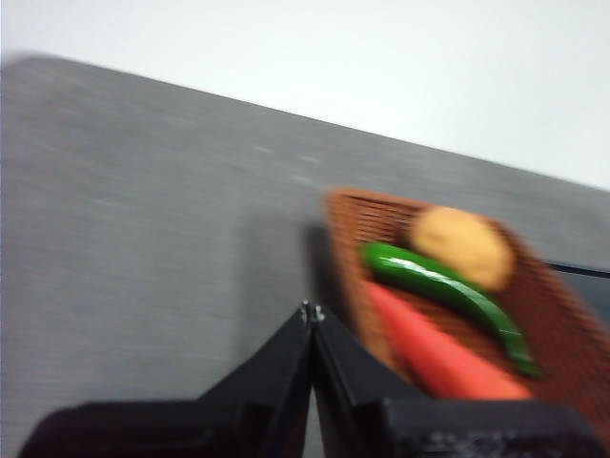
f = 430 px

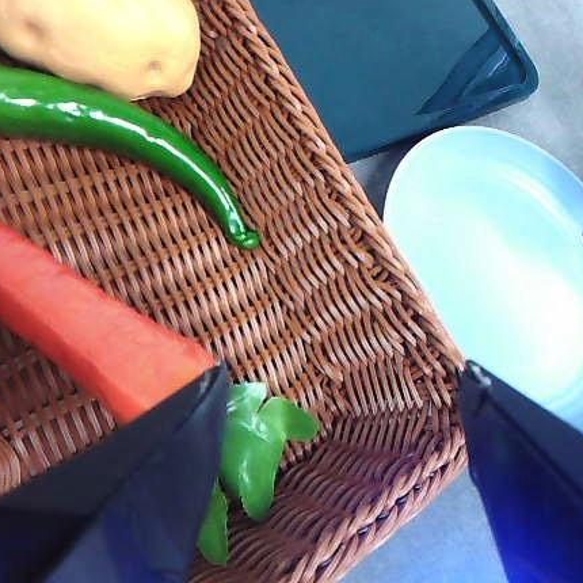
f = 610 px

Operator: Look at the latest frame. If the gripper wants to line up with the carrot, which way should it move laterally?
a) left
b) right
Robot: a)
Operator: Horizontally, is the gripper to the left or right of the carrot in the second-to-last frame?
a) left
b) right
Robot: a)
